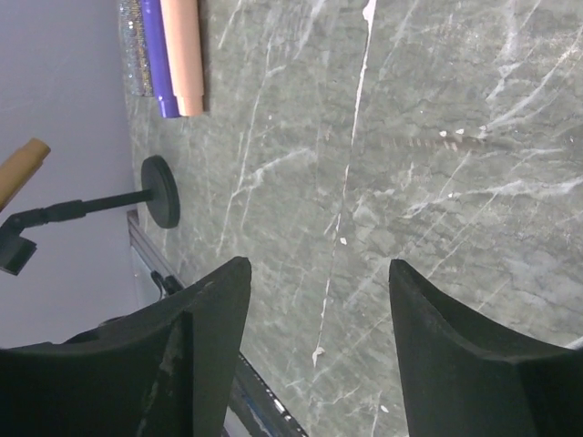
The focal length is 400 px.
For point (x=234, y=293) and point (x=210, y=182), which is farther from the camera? In this photo, of point (x=234, y=293) and point (x=210, y=182), the more distant one is point (x=210, y=182).
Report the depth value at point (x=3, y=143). The range from the camera to point (x=3, y=143) is 24.9 in.
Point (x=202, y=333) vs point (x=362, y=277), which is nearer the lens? Comparing point (x=202, y=333) and point (x=362, y=277), the smaller distance from the camera belongs to point (x=202, y=333).
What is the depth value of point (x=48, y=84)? From the viewpoint of this photo, point (x=48, y=84) is 24.8 in away.
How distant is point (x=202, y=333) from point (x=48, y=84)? The estimated distance from point (x=202, y=333) to point (x=48, y=84) is 26.6 in.
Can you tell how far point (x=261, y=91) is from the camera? Point (x=261, y=91) lies at roughly 13.9 in from the camera.
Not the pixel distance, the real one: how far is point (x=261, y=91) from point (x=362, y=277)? The Euclidean distance from point (x=261, y=91) to point (x=362, y=277) measures 7.2 in.
